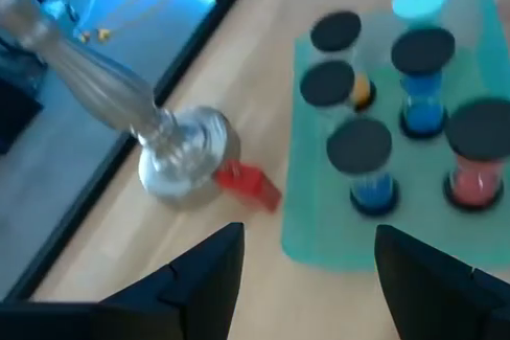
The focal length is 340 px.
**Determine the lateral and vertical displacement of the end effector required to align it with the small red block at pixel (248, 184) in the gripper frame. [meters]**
left by 0.038m; down by 0.059m

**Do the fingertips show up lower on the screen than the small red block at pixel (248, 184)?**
yes

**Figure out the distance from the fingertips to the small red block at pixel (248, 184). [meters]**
0.215m

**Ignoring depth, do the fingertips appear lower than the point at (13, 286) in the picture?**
no

